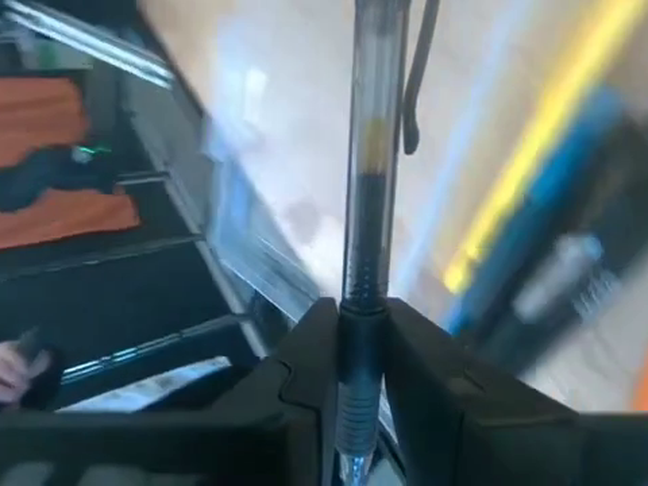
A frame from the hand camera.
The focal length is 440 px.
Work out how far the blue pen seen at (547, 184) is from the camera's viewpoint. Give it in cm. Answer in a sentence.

The estimated depth of the blue pen seen at (547, 184) from the camera is 15.2 centimetres.

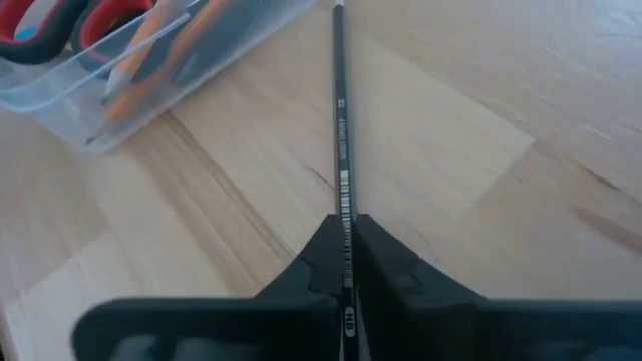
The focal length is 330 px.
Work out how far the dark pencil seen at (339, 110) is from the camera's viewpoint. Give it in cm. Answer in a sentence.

The estimated depth of the dark pencil seen at (339, 110) from the camera is 11.7 centimetres.

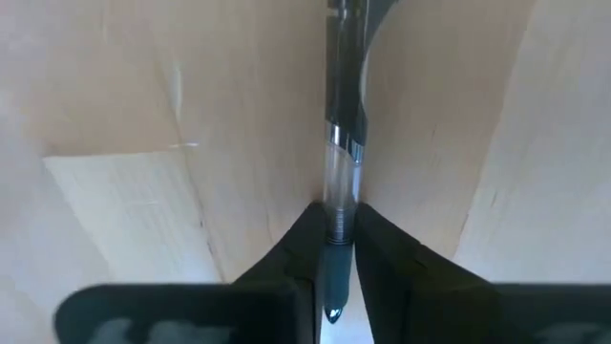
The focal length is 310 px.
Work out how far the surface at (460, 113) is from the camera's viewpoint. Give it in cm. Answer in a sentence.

The estimated depth of the surface at (460, 113) from the camera is 8.3 centimetres.

